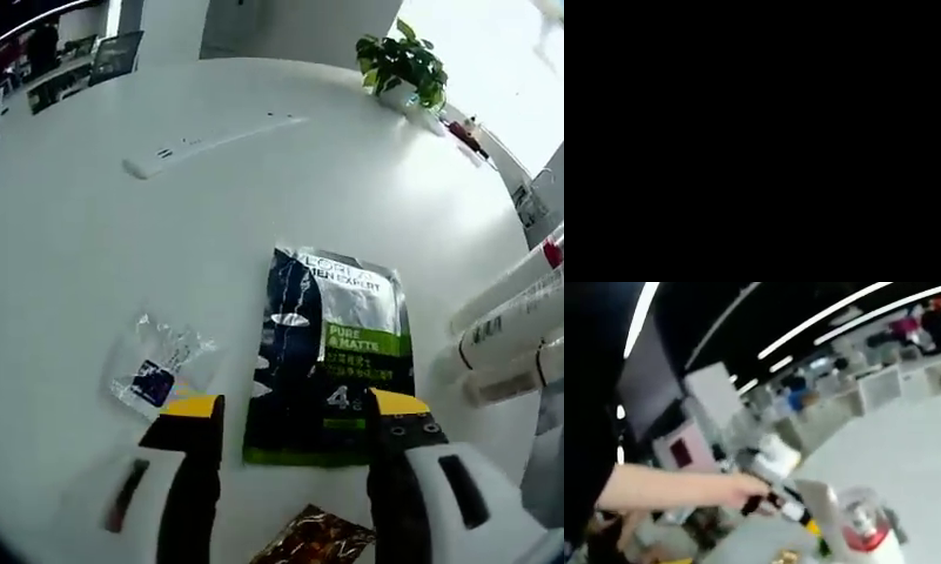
Operator: Give the depth of the red collar located at (869,543) relative to the camera. (in millimetres) A rough figure will do. Just the number.
Robot: 160
Operator: Which is the far one, point (733,429) or point (785,474)?
Robot: point (733,429)
Operator: Relative to the camera, is point (912,408) farther off than the foil sachet located at (780,563)?
Robot: Yes
Operator: Roughly how far is the red collar located at (869,543) from the foil sachet located at (780,563) in the actual scene, in millimetres? A rough figure will do. Just the number.
Robot: 283
